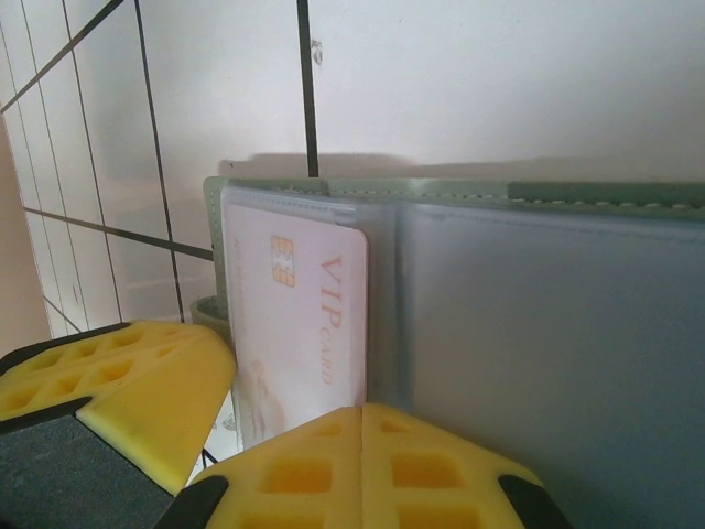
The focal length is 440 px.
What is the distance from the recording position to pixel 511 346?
0.071 meters

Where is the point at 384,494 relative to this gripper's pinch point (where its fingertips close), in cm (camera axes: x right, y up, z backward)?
(0.2, 0.4, 3.4)

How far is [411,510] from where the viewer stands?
5.7 cm

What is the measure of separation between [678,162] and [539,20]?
28 mm

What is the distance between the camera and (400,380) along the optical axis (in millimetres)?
87

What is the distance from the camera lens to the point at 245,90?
0.123 meters

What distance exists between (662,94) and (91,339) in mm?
154

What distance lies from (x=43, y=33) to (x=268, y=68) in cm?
24.7

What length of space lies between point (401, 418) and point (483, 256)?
1.36 inches

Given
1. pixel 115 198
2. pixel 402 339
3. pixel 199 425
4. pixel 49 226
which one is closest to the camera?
pixel 402 339

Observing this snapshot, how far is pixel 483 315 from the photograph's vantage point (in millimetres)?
73

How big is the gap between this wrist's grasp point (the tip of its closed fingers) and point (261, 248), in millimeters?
49

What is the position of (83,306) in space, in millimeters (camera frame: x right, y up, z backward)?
(-216, -30, -346)

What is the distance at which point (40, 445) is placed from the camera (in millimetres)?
100

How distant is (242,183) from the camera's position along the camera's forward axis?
0.125m

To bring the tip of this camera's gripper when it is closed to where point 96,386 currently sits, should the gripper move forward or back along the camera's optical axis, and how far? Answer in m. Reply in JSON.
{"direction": "forward", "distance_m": 0.017}

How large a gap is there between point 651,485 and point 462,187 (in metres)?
0.054

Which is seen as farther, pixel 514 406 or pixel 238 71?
pixel 238 71

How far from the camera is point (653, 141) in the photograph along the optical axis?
57 millimetres

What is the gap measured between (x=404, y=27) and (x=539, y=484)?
8.0 centimetres

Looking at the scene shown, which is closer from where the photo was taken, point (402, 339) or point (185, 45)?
point (402, 339)

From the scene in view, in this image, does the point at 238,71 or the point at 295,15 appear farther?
the point at 238,71

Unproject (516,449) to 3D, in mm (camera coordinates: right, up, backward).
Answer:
(28, -31, -74)

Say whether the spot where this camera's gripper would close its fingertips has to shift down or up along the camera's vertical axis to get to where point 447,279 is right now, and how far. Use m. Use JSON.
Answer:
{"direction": "up", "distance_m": 0.033}

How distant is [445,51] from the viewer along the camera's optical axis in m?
0.076

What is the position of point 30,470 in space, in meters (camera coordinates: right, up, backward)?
(-0.075, -0.047, -0.101)

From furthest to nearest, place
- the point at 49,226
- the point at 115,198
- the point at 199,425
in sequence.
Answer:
the point at 49,226
the point at 115,198
the point at 199,425
